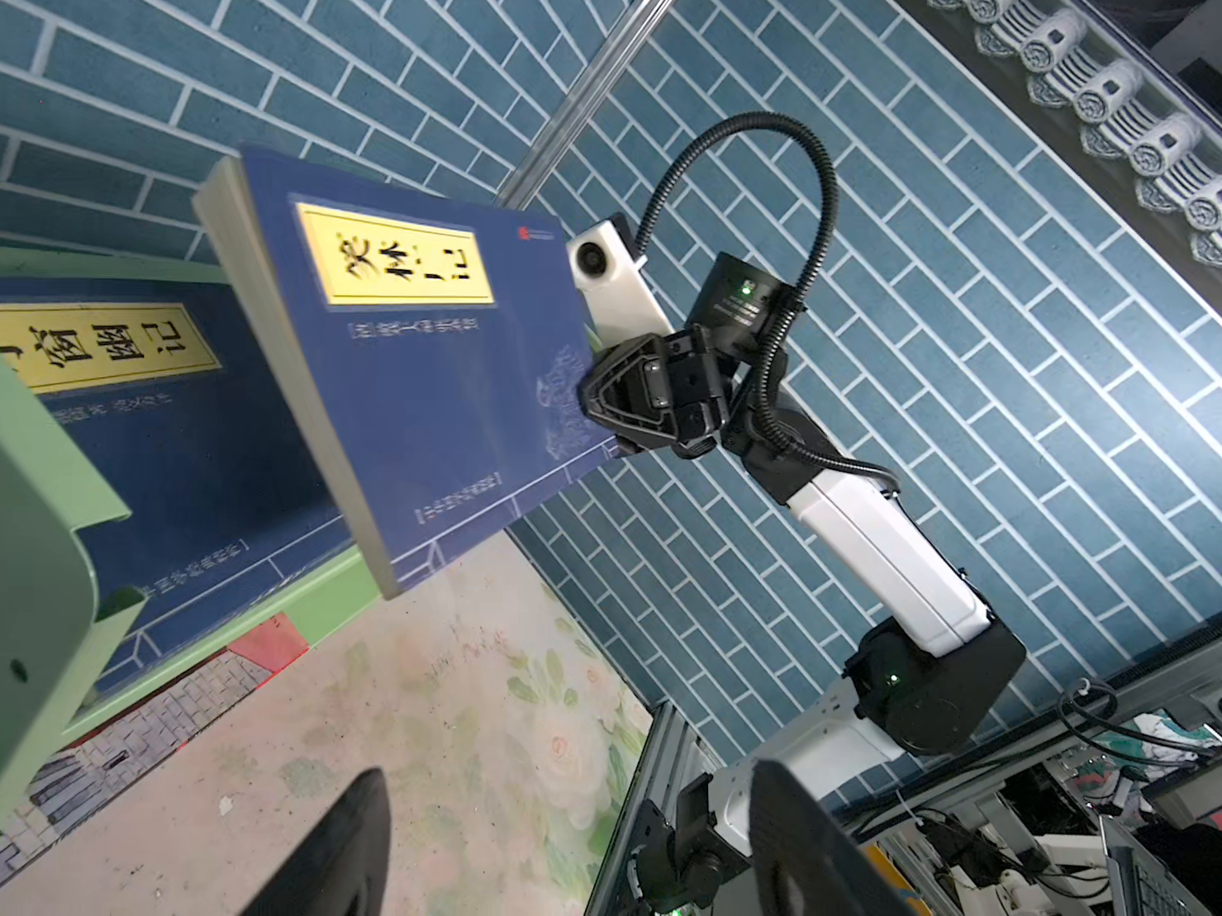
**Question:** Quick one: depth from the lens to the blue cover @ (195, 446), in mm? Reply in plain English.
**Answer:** The blue cover @ (195, 446) appears at a camera distance of 209 mm.

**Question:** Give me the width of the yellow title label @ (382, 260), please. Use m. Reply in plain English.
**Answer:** From the image, the width of the yellow title label @ (382, 260) is estimated at 0.031 m.

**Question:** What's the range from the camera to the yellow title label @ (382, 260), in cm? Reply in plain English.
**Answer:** In this image, the depth of the yellow title label @ (382, 260) is roughly 19.8 cm.

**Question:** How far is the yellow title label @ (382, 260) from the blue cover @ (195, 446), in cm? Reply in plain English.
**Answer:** The actual distance between the yellow title label @ (382, 260) and the blue cover @ (195, 446) is close to 9.6 cm.

